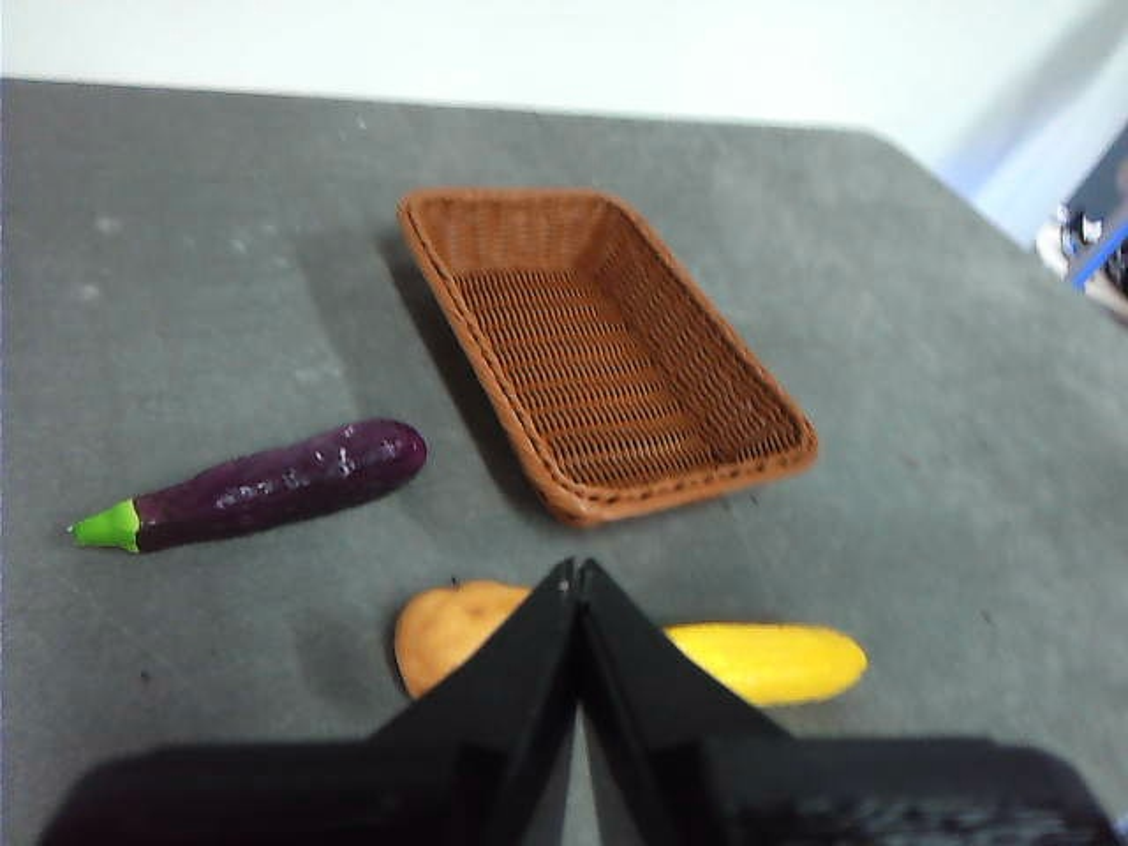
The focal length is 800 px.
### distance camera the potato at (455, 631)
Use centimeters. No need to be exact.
35

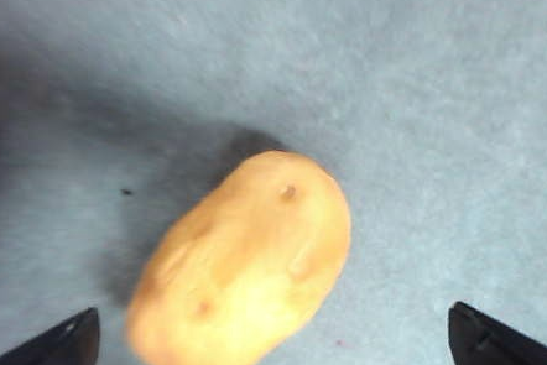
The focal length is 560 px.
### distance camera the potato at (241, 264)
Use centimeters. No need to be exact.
19

